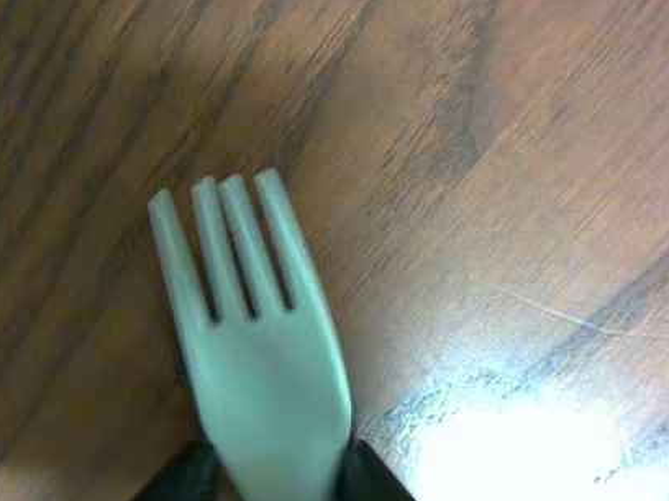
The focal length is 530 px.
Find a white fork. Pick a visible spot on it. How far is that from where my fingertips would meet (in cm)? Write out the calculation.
Where the fingertips would meet: pixel (272, 482), depth ≈ 9.5 cm
White fork: pixel (266, 364), depth ≈ 8.7 cm
Ahead = object depth - fingertip depth = 8.7 - 9.5 = -0.8 cm
Right of the fingertips ≈ -0.1 cm
Down from the fingertips ≈ -2.2 cm
Distance = √(ahead² + right² + down²) = √((-0.8)² + (-0.1)² + (-2.2)²) = 2.3 cm
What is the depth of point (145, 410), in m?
0.096
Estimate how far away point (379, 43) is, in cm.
8.4
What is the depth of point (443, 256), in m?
0.090
